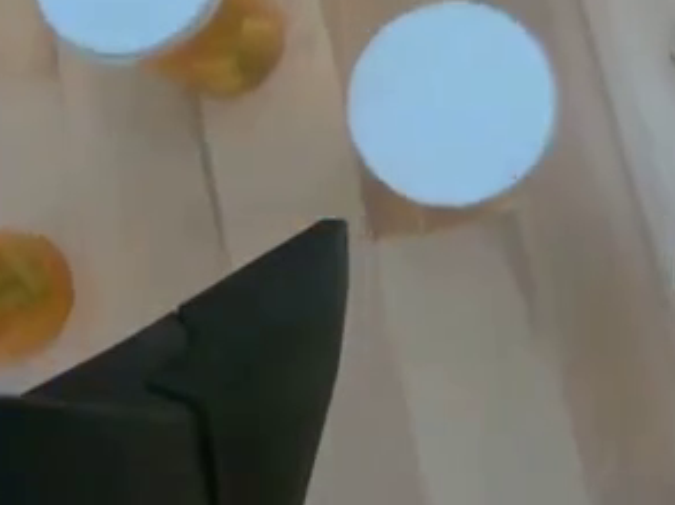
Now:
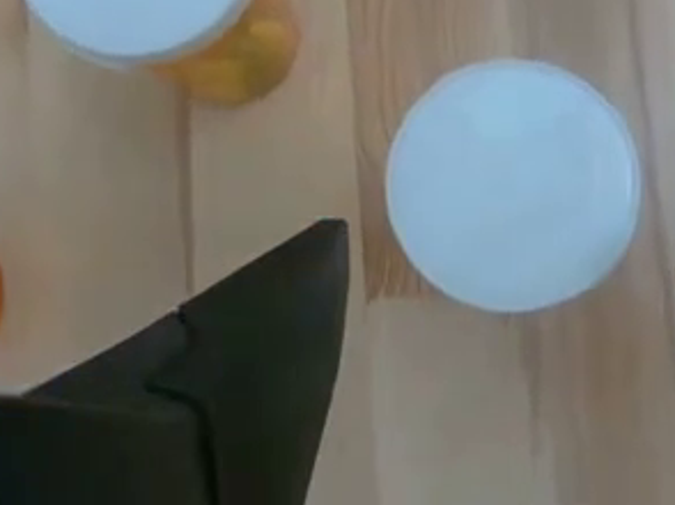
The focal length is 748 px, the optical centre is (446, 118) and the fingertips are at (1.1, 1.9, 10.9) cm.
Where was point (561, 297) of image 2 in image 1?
[511, 181]
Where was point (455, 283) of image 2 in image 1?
[416, 187]
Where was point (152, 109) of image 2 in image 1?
[168, 109]
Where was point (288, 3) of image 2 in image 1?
[268, 1]
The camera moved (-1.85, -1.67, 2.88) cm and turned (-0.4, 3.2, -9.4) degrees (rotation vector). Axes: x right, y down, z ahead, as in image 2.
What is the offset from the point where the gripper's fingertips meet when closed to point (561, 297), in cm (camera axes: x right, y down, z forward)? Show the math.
Match in image 1: (511, 181)
Lens distortion: small
Corrected for the turn = (511, 181) rotated by (0.4, -3.2, 9.4) degrees = (459, 182)
Shift in y = 182 − 297 = -115 px
Pixels from centre = 182 − 118 = 64 px
Depth = (focal length × move down − pixels from centre × move ahead) / shift = (748 × (-1.67) − 64 × 2.88) / (-115) = (-1249.16 − 184.32) / (-115) = -1433.48 / (-115) = 12.5 cm
Right of the camera = (x − centre x) × depth / focal length = (561 − 446) × 12.5 / 748 = 1.9 cm
Down from the camera = (y − centre y) × depth / focal length = (297 − 118) × 12.5 / 748 = 3.0 cm
From the fingertips = (right, down, depth) − fingertips = (1.9, 3.0, 12.5) − (1.1, 1.9, 10.9) = (0.8, 1.1, 1.6) cm
Would closing now pinch that exact spot? maybe
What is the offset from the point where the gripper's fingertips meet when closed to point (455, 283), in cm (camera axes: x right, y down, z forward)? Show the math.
Match in image 1: (416, 187)
Lens distortion: small
Corrected for the turn = (416, 187) rotated by (0.4, -3.2, 9.4) degrees = (364, 173)
Shift in y = 173 − 283 = -110 px
Pixels from centre = 173 − 118 = 55 px
Depth = (focal length × move down − pixels from centre × move ahead) / shift = (748 × (-1.67) − 55 × 2.88) / (-110) = (-1249.16 − 158.4) / (-110) = -1407.56 / (-110) = 12.8 cm
Right of the camera = (x − centre x) × depth / focal length = (455 − 446) × 12.8 / 748 = 0.2 cm
Down from the camera = (y − centre y) × depth / focal length = (283 − 118) × 12.8 / 748 = 2.8 cm
From the fingertips = (right, down, depth) − fingertips = (0.2, 2.8, 12.8) − (1.1, 1.9, 10.9) = (-0.9, 0.9, 1.9) cm
Would closing now pinch that exact spot? maybe
